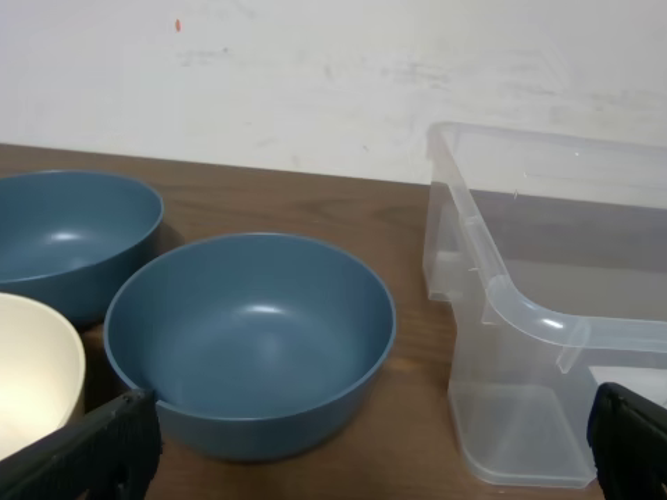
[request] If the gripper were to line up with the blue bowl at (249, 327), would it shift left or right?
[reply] Left.
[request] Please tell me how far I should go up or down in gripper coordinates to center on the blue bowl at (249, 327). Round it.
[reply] Down 13 centimetres.
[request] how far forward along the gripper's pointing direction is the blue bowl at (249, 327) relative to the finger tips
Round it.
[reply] 21 centimetres.
